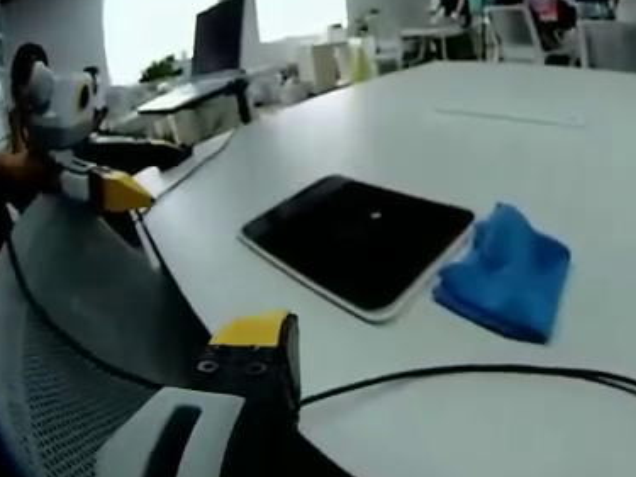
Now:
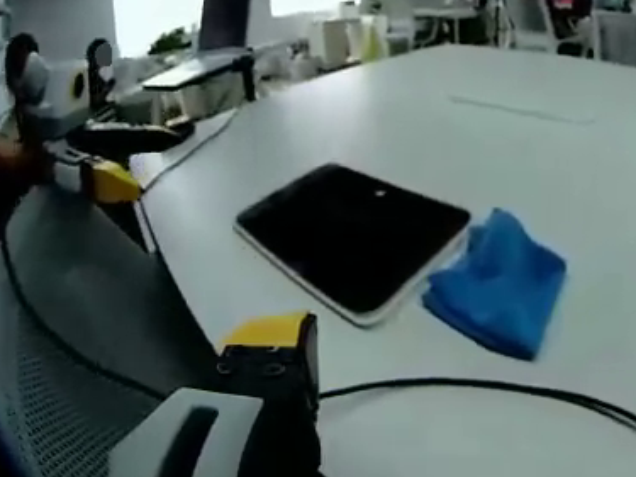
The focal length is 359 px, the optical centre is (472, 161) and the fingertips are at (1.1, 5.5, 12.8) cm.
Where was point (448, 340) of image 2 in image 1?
[461, 329]
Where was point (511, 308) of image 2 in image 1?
[520, 295]
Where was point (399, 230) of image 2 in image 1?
[405, 232]
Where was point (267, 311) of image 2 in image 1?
[253, 312]
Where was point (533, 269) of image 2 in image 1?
[538, 258]
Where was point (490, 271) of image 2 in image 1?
[497, 263]
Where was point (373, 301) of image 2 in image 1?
[384, 298]
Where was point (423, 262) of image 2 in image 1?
[430, 260]
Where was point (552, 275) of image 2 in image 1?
[557, 263]
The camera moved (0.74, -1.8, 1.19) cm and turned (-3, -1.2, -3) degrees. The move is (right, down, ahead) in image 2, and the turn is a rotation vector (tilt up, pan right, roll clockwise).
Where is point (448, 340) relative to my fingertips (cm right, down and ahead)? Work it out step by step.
In image 1: (461, 329)
Lens distortion: too large to triangulate
Estimated depth ≈ 22.5 cm
Right of the camera ≈ -1.6 cm
Down from the camera ≈ 12.3 cm
From the fingertips = (right, down, depth) − fingertips = (-1.6, 12.3, 22.5) − (1.1, 5.5, 12.8) = (-2.7, 6.8, 9.7) cm
Between the fingers? no
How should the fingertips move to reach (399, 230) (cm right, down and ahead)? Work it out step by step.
In image 1: (405, 232)
Lens distortion: small
Corrected for the turn = (405, 232) rotated by (3, 1.2, 3) degrees = (410, 209)
Shift in y = 209 − 230 = -21 px
Pixels from centre = 209 − 161 = 48 px
Depth = (focal length × move down − pixels from centre × move ahead) ÷ shift = (359 × (-1.8) − 48 × 1.19) ÷ (-21) = (-646.2 − 57.12) ÷ (-21) = -703.32 ÷ (-21) = 33.5 cm
Right of the camera ≈ -7.0 cm
Down from the camera ≈ 6.6 cm
From the fingertips = (right, down, depth) − fingertips = (-7.0, 6.6, 33.5) − (1.1, 5.5, 12.8) = (-8.1, 1.1, 20.7) cm
Between the fingers? no
